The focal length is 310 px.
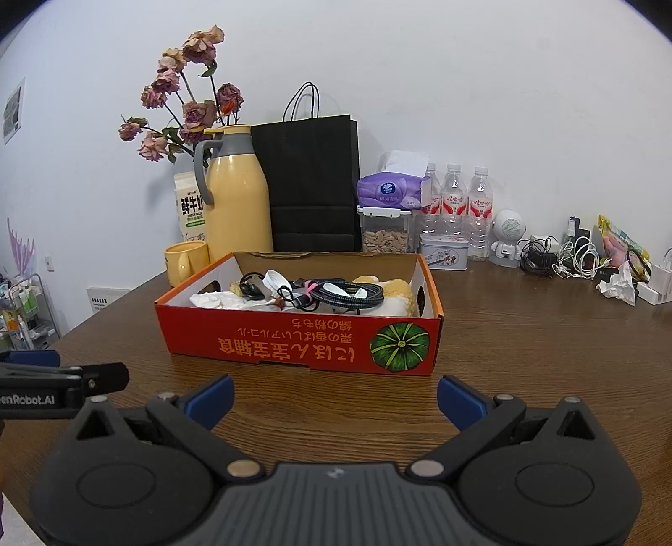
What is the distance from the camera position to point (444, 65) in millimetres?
554

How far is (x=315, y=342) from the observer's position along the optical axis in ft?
1.03

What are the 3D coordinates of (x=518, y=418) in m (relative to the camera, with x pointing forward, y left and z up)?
(0.074, -0.052, -0.033)

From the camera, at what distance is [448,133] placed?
62.8cm

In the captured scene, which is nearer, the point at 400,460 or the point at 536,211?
the point at 400,460

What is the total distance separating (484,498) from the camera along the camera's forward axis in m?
0.04

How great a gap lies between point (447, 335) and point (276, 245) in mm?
469

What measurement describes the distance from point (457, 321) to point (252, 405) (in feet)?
0.98

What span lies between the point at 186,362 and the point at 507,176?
30.23 inches

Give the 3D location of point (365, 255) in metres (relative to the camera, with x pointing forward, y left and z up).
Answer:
(0.501, -0.046, 0.076)

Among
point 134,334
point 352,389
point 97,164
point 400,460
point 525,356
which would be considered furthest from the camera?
point 97,164

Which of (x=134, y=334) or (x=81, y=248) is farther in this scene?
(x=81, y=248)

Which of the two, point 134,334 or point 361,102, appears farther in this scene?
point 361,102

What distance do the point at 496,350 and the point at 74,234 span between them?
156.7 centimetres

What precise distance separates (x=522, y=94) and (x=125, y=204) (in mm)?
1269

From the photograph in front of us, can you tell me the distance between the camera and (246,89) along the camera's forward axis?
2.196 feet

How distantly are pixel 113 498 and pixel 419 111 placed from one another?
79.7cm

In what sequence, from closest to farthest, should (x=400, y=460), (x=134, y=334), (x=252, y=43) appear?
(x=400, y=460) → (x=134, y=334) → (x=252, y=43)

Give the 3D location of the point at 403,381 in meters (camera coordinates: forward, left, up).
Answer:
(0.311, -0.068, -0.081)

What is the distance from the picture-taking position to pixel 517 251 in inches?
26.25

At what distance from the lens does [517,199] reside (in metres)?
0.65

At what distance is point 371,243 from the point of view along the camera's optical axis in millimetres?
653

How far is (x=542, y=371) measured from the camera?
30.2 centimetres
